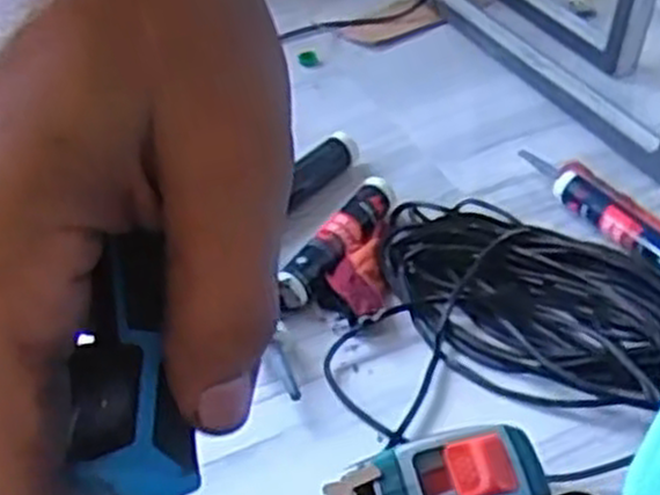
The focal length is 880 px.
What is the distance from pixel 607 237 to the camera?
1034mm

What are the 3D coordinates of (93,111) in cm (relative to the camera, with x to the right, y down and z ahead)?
(-4.0, -2.3, 14.9)

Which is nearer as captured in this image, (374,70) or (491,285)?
(491,285)

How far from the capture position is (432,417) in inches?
34.05

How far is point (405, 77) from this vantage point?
52.80 inches

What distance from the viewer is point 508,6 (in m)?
1.485

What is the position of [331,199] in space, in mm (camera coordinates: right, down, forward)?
(2, -60, 1118)

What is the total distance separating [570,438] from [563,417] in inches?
0.88

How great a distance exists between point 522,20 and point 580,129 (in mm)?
314

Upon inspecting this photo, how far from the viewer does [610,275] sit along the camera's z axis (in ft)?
3.160

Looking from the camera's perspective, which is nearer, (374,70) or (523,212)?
(523,212)

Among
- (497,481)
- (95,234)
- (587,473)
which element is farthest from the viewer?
(587,473)

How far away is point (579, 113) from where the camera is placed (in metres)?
1.224

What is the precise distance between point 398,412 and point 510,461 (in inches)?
21.50

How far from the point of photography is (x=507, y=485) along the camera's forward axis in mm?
341

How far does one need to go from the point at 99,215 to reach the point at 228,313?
0.030 m

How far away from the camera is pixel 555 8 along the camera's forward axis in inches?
56.56

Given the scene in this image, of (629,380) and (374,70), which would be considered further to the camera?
(374,70)

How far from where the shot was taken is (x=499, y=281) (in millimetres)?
975

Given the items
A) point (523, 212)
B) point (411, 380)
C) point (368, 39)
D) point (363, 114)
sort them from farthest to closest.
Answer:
1. point (368, 39)
2. point (363, 114)
3. point (523, 212)
4. point (411, 380)

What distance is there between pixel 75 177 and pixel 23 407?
0.041 meters

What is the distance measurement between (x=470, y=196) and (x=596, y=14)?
1.579ft

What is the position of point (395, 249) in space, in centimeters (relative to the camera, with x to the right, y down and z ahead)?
(7.5, 0.3, 100.8)
